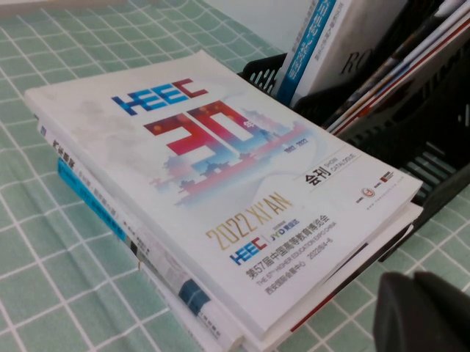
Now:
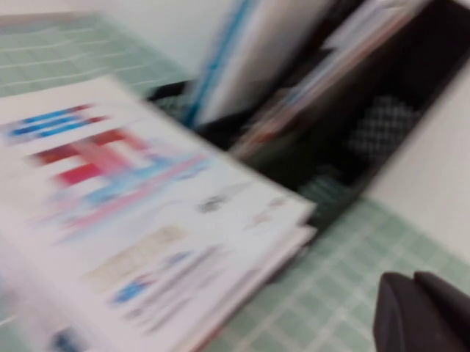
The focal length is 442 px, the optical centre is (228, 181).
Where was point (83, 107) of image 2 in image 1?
[182, 82]
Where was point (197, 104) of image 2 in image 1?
[288, 78]
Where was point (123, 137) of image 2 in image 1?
[223, 111]
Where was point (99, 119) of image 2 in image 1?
[199, 93]
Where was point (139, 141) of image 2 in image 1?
[237, 114]
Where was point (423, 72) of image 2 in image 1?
out of view
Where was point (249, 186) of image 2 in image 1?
[350, 160]
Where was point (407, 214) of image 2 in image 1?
out of view
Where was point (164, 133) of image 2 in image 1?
[261, 107]
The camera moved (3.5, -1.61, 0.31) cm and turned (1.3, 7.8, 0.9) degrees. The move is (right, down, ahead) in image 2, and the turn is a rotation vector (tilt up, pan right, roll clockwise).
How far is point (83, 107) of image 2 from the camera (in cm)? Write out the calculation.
In image 1: (182, 82)
Lens distortion: small
Without the rotation = (182, 82) rotated by (-1.3, -7.8, -0.9) degrees = (119, 91)
Disparity in x = 119 - 83 = 36 px
Pixels from centre = 119 - 228 = -109 px
Depth = (focal length · move right - pixels from centre · move ahead) / disparity = (442 · 3.5 - (-109) · 0.31) / 36 = (1547 - (-33.79)) / 36 = 1580.79 / 36 = 43.9 cm
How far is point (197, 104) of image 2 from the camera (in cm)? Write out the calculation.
In image 1: (288, 78)
Lens distortion: small
Without the rotation = (288, 78) rotated by (-1.3, -7.8, -0.9) degrees = (226, 89)
Disparity in x = 226 - 197 = 29 px
Pixels from centre = 226 - 228 = -2 px
Depth = (focal length · move right - pixels from centre · move ahead) / disparity = (442 · 3.5 - (-2) · 0.31) / 29 = (1547 - (-0.62)) / 29 = 1547.62 / 29 = 53.4 cm
